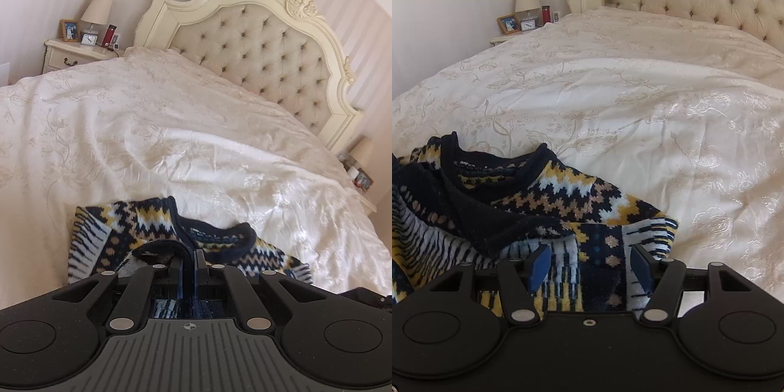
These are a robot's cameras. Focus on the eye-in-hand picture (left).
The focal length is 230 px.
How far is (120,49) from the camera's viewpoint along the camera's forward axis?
1457 millimetres

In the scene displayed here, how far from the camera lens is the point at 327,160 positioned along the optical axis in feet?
4.503

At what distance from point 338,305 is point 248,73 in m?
1.729

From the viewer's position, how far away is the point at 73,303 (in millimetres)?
64

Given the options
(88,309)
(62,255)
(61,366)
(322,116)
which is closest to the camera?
(61,366)

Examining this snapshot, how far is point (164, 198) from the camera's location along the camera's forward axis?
0.393 m

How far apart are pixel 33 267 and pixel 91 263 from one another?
7.8 centimetres

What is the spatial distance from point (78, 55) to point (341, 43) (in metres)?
1.943

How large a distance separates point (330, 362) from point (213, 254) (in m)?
0.358

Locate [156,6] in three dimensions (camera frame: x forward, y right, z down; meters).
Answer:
(1.243, -0.275, -1.376)

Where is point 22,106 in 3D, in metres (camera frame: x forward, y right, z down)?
(0.389, -0.389, -0.206)

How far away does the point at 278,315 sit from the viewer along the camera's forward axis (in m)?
0.068

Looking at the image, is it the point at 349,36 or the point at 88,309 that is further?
the point at 349,36

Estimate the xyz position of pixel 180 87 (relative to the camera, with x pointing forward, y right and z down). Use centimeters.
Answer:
(102.5, -7.0, -51.9)

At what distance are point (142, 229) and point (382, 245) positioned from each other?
1.153m

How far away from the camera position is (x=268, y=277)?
0.090 metres

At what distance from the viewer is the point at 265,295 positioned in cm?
8.1

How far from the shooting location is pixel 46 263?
237 millimetres

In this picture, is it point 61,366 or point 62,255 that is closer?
point 61,366

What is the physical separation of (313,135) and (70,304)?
1.708m

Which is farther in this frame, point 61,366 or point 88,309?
point 88,309

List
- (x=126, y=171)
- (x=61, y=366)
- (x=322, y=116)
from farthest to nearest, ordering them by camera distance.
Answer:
(x=322, y=116), (x=126, y=171), (x=61, y=366)

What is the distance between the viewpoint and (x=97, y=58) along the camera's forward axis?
123.7cm
